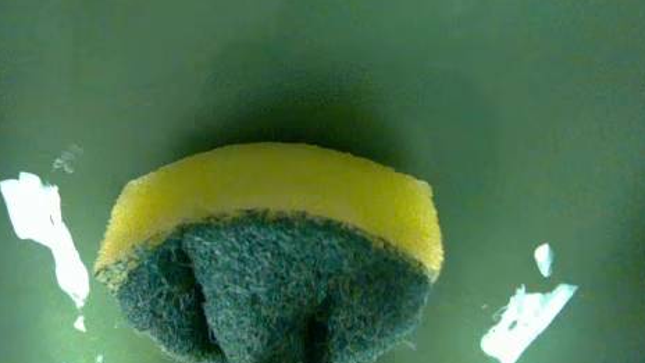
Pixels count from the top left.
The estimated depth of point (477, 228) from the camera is 9.6 centimeters.
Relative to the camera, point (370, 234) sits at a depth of 7.2 centimeters.
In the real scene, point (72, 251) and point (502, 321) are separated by 10.3 centimeters, point to point.
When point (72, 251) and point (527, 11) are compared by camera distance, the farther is point (72, 251).
